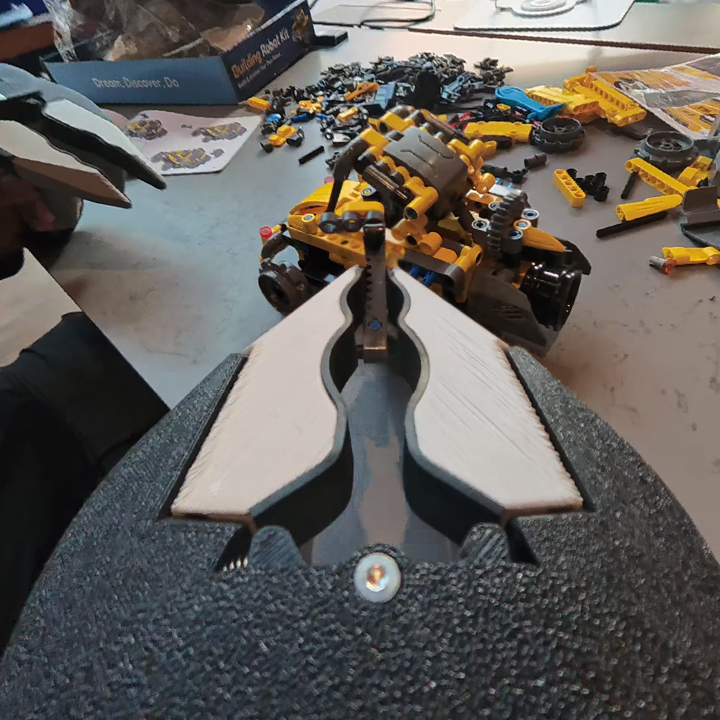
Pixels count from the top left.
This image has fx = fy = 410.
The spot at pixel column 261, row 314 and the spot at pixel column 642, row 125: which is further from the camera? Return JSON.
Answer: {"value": "spot at pixel column 642, row 125"}
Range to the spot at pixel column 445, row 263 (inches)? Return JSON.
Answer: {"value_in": 7.0}
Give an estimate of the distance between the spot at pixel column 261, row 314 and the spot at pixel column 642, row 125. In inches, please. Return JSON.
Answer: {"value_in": 13.4}
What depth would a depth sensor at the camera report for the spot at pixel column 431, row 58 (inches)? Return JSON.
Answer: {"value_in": 18.3}
